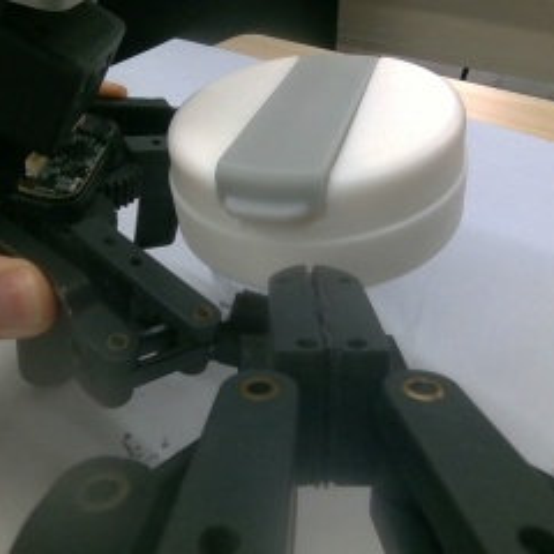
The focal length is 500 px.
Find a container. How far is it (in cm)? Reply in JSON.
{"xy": [319, 162], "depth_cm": 11.0}
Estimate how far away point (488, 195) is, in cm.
28.4
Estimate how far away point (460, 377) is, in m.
0.20
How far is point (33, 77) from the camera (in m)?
0.12
